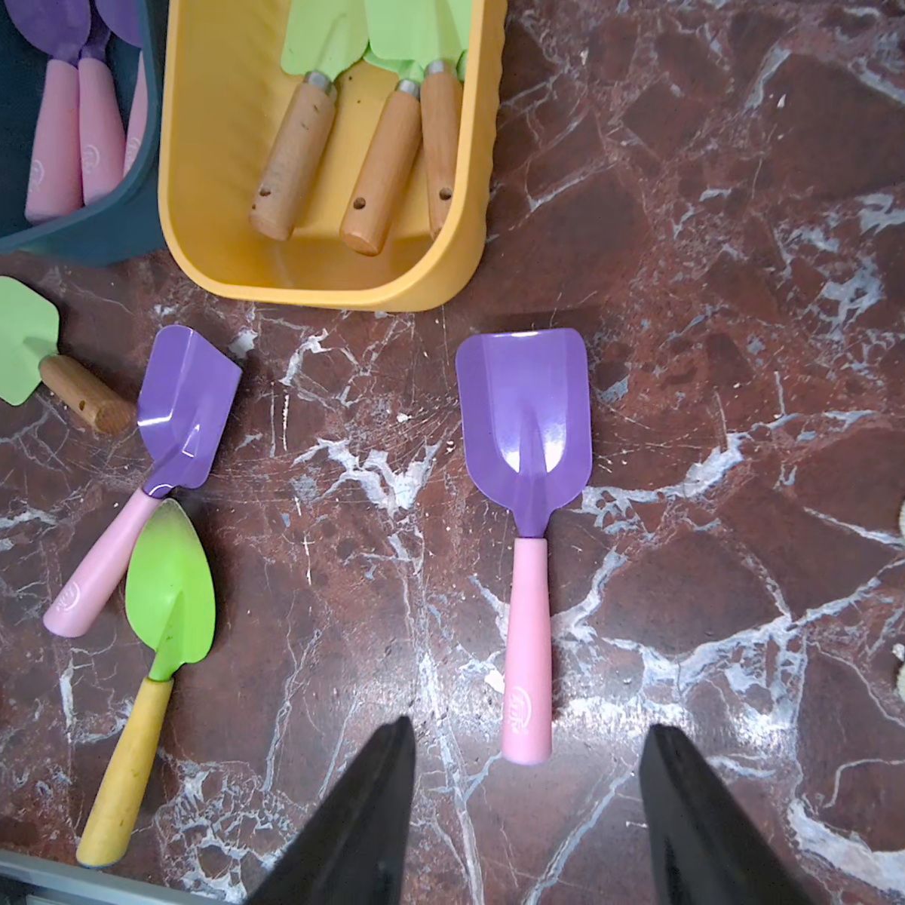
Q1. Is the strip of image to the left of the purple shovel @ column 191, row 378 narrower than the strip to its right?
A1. yes

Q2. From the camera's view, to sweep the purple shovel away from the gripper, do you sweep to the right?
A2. no

